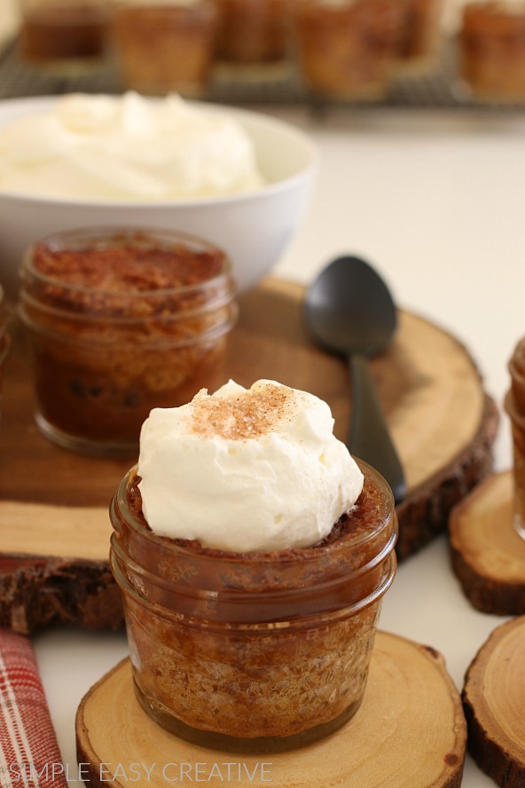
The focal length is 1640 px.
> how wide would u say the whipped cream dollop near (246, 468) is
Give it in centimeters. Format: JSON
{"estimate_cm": 5.4}
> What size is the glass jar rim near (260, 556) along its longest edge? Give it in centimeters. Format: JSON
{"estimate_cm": 6.3}
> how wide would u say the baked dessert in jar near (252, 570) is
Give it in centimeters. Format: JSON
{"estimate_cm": 6.8}
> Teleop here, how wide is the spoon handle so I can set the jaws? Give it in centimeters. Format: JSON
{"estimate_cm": 1.3}
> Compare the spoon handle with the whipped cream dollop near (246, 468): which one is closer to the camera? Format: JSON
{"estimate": "whipped cream dollop"}
